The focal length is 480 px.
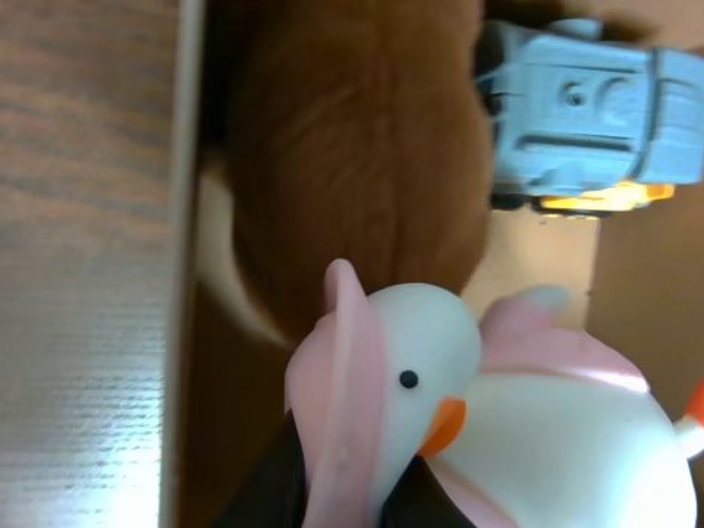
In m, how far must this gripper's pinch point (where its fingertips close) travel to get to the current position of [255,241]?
0.050

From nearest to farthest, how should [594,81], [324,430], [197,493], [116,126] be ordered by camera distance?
[324,430]
[594,81]
[116,126]
[197,493]

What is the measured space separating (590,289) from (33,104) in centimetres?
23.4

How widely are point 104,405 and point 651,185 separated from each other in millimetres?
212

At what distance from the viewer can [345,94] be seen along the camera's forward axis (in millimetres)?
110

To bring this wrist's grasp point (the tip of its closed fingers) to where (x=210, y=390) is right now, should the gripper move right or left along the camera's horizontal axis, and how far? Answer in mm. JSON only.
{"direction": "left", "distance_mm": 51}

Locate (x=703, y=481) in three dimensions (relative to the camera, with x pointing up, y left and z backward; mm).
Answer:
(-74, -119, -164)

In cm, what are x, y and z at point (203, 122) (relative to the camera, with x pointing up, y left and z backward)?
(5.2, 5.4, -17.2)

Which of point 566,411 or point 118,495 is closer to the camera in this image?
point 566,411

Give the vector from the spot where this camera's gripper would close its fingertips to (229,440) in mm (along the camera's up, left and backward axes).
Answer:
(-37, 44, -94)

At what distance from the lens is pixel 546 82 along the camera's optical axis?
13.4cm

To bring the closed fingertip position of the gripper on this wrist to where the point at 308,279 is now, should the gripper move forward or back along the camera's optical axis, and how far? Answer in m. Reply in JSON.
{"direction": "forward", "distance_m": 0.019}

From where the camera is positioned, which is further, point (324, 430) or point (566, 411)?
point (566, 411)

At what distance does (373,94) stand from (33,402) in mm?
164

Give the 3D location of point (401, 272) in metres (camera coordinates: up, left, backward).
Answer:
(-0.002, -0.011, -0.113)

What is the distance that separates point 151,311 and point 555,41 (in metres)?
0.161

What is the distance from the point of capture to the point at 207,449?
186 mm

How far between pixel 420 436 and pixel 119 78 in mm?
159

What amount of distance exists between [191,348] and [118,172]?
0.071 m

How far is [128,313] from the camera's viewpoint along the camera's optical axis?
0.576 feet

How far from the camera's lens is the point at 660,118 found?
145 mm

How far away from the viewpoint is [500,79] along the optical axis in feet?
0.430

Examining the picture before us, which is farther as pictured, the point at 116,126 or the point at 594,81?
the point at 116,126

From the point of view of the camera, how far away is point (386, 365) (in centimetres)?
7.6

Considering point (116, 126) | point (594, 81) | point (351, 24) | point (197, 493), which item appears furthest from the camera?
point (197, 493)

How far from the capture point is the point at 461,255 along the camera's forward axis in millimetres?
117

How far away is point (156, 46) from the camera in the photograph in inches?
6.55
